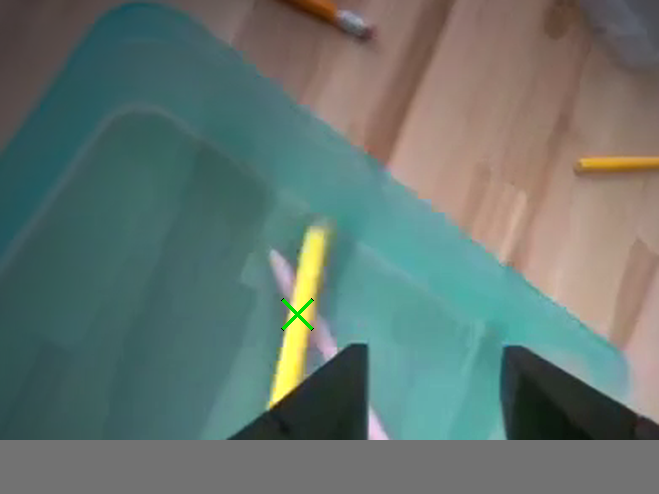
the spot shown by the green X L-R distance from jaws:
Left 5.3 centimetres
